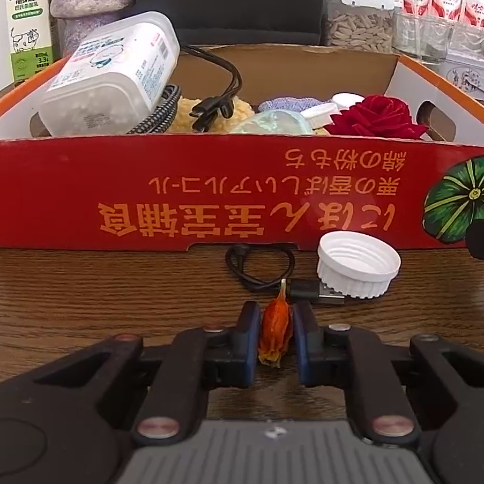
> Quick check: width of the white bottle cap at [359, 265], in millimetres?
About 37 millimetres.
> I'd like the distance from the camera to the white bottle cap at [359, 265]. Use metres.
About 0.178 metres.
